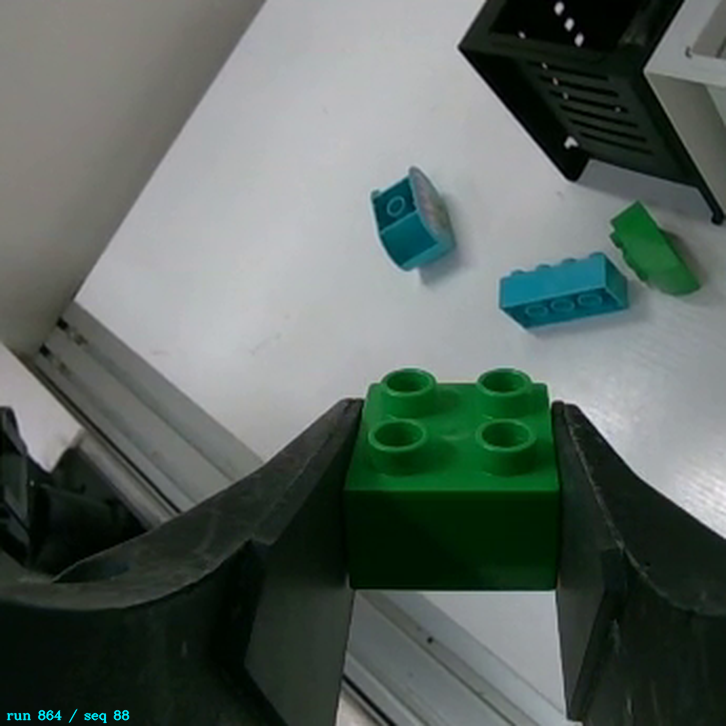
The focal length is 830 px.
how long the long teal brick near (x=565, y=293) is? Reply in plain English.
I'd put the long teal brick near (x=565, y=293) at 6.9 centimeters.

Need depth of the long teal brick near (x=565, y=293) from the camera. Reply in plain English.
Roughly 43.8 centimeters from the viewpoint.

